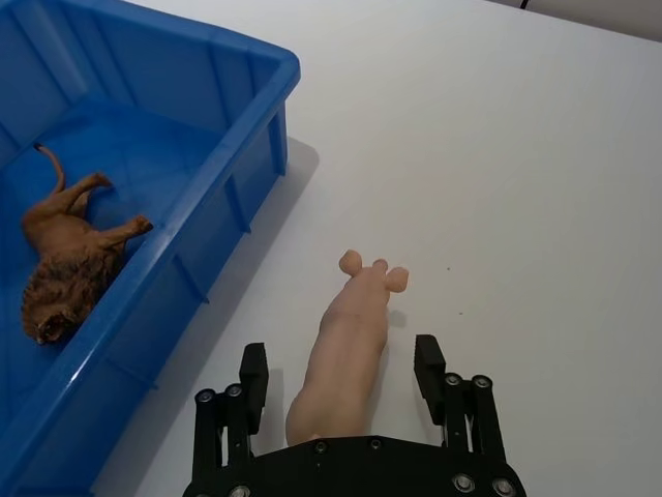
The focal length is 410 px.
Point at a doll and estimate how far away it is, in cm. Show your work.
Position in the image: (348, 346)
Opposite edges: (314, 346), (380, 364)
Apparent span = sqrt((380 - 314)^2 + (364 - 346)^2) = 68 px
True span ≈ 2.6 cm
Depth = focal length * true span / apparent span = 410 * 2.6 / 68 = 15.7 cm
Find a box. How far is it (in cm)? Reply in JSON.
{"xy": [278, 67], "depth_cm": 21.0}
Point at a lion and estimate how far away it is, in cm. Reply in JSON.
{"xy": [66, 273], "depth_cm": 18.6}
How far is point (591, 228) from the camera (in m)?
0.250
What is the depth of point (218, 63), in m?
0.224
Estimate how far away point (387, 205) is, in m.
0.255
